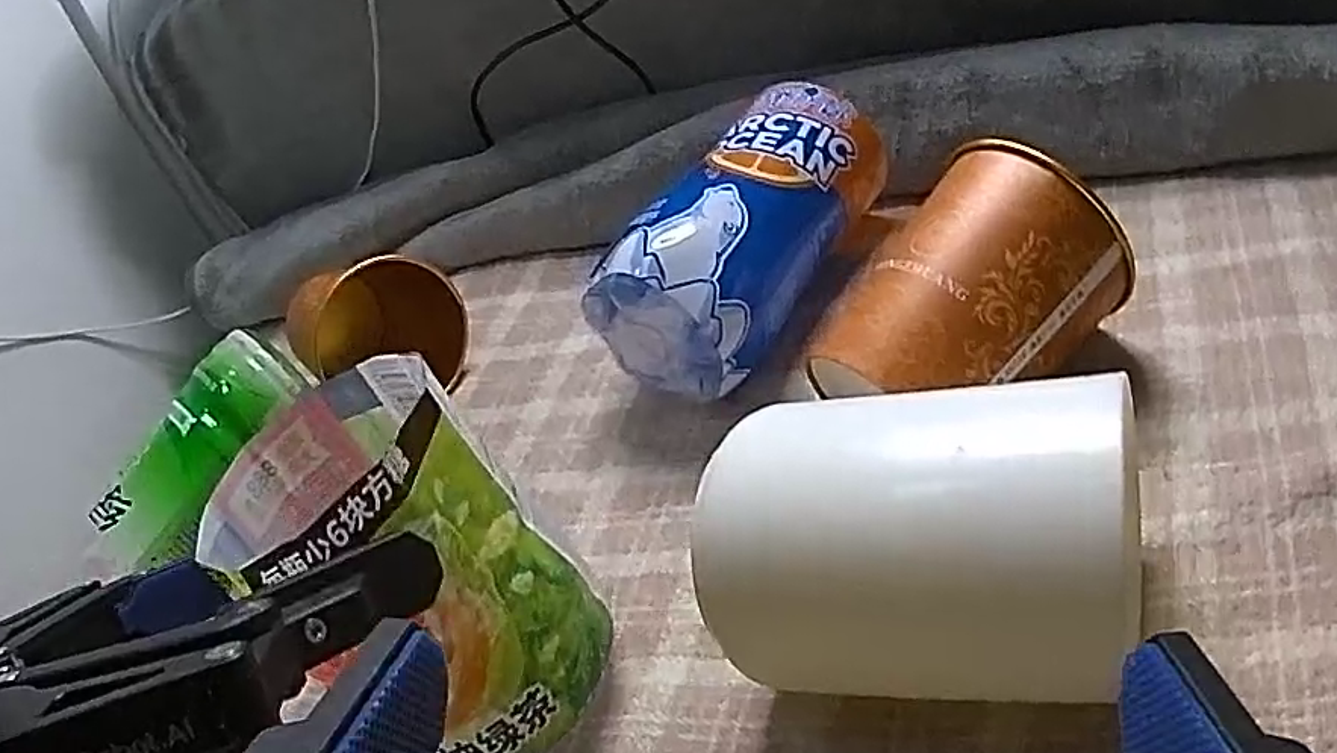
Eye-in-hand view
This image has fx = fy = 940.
To remove the white cup from the shot by discarding one half, left or right, which half goes?

right

Suppose the image is mirrored so that its top and bottom trade places. Is the white cup then on the right or left side?

right

